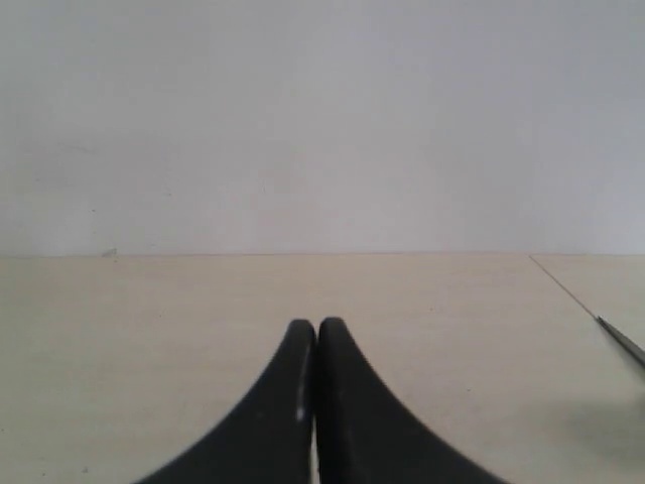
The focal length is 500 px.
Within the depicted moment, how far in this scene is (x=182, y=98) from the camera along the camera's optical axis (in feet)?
2.009

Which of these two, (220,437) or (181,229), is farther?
(181,229)

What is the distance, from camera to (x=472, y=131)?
653 mm

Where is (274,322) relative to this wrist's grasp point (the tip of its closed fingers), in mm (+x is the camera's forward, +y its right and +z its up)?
(425, -50, -80)

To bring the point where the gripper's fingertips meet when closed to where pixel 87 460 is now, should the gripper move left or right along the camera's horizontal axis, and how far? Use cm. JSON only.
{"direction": "left", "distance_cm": 17.1}

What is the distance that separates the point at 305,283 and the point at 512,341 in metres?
0.249

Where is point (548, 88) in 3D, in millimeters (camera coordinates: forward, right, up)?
(637, 289, 168)

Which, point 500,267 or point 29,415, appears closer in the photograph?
point 29,415

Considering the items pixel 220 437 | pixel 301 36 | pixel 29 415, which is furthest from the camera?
pixel 301 36

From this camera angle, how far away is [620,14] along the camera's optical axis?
606 millimetres

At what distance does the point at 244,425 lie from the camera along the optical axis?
0.073 metres

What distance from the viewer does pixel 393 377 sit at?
0.462m

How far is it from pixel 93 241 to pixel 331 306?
343 mm

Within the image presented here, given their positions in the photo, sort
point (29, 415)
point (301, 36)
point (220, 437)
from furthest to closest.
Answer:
1. point (301, 36)
2. point (29, 415)
3. point (220, 437)

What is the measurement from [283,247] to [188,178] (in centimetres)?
16.0

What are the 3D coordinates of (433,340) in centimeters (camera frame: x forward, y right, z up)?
(52.1, 11.8, -12.5)

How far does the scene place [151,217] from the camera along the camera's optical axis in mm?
671

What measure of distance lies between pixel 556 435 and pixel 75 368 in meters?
0.424

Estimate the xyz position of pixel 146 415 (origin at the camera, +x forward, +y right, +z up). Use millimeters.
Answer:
(411, -143, -160)

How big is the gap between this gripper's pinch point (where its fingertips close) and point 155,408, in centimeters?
35.2

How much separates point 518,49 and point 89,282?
60.2 cm

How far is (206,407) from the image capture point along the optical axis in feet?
1.382

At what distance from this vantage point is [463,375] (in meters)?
0.469

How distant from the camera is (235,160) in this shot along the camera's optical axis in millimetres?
648

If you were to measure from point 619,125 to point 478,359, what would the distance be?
393mm

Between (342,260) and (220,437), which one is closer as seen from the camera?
(220,437)

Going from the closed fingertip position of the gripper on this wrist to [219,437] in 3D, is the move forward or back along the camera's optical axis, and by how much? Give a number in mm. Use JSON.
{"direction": "back", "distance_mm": 51}
